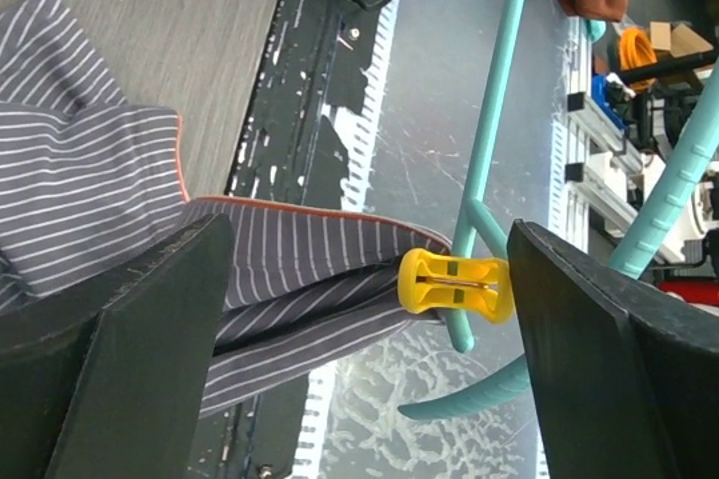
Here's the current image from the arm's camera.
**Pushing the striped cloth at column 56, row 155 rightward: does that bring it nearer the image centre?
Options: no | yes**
yes

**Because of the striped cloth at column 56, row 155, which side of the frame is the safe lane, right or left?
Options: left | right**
right

